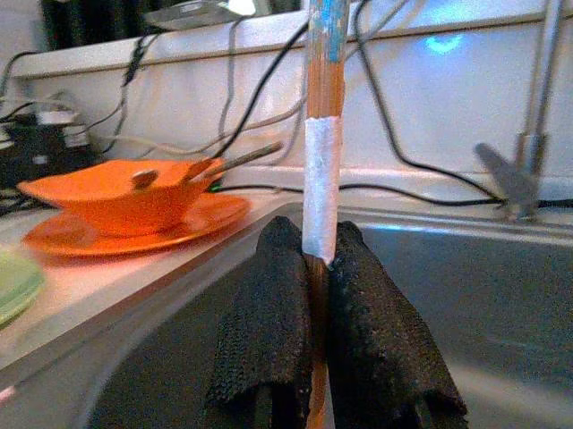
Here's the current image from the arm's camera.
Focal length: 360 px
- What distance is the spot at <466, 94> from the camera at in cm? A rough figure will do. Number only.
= 41
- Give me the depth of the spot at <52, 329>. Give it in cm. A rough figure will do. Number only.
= 22
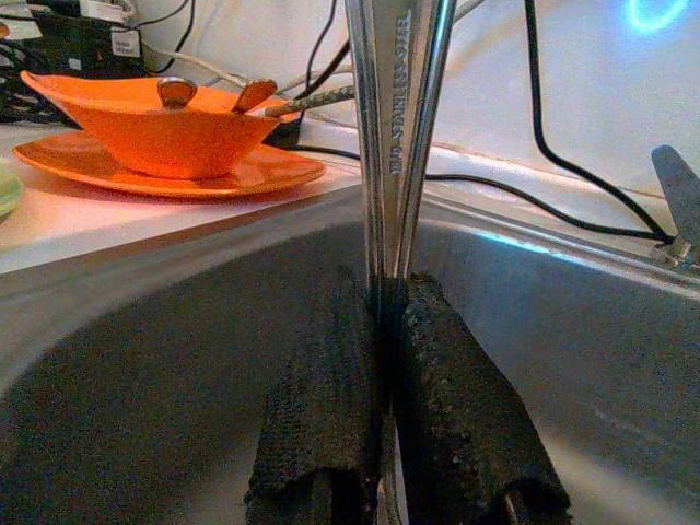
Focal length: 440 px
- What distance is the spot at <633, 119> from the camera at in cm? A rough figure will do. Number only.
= 36
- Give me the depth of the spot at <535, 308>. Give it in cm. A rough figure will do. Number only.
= 34
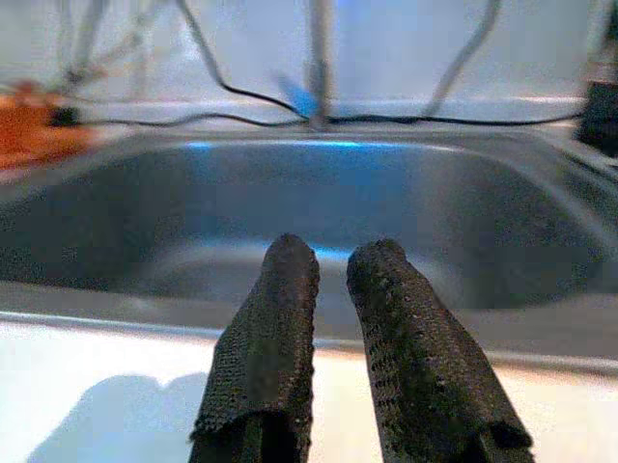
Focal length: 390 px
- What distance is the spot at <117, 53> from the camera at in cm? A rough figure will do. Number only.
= 57
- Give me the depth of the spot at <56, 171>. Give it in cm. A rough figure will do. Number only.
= 41
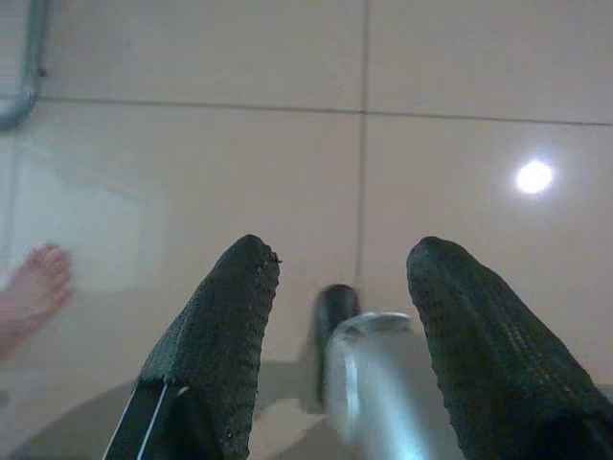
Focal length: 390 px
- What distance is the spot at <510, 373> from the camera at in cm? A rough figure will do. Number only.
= 6
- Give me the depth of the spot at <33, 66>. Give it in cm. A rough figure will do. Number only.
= 67
